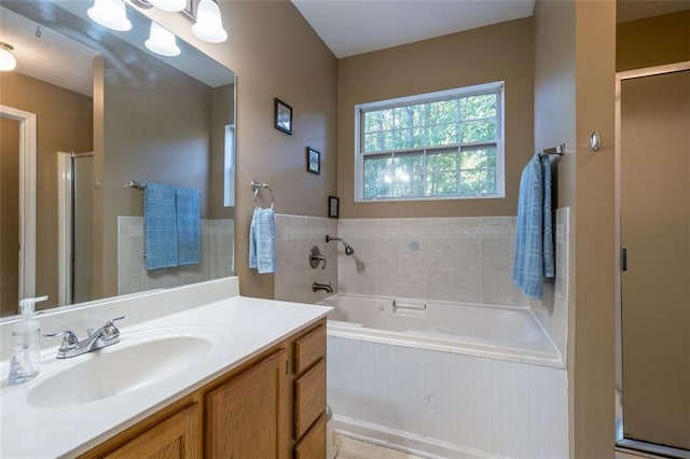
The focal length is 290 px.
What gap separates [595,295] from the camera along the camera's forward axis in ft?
4.00

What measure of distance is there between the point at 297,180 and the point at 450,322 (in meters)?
1.69

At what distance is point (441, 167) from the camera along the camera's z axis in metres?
2.64

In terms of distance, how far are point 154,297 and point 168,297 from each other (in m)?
0.06

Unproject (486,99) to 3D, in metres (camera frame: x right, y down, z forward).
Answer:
(1.22, -1.12, 2.52)

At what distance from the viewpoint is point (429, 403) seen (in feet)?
5.22

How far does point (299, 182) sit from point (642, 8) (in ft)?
8.55

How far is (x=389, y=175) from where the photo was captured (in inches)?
111

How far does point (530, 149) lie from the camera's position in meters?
2.29

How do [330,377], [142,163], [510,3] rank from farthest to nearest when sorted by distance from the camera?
1. [510,3]
2. [330,377]
3. [142,163]

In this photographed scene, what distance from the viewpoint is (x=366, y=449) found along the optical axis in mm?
1633

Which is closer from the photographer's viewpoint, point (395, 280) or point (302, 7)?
point (302, 7)

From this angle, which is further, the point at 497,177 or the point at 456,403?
the point at 497,177

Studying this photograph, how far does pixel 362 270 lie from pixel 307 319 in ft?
5.52

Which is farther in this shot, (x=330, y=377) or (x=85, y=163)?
(x=330, y=377)

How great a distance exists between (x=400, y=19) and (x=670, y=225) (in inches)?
90.2

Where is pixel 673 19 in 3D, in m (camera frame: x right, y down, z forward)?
(2.23, -1.42, 1.99)

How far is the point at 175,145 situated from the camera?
1351 millimetres

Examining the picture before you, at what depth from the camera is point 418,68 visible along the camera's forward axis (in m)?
2.64

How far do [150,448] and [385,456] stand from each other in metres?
1.42

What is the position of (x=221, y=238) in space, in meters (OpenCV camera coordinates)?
(-0.65, 0.05, 1.55)

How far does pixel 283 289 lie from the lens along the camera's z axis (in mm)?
2016

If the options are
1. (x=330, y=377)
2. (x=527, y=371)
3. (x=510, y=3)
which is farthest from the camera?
(x=510, y=3)
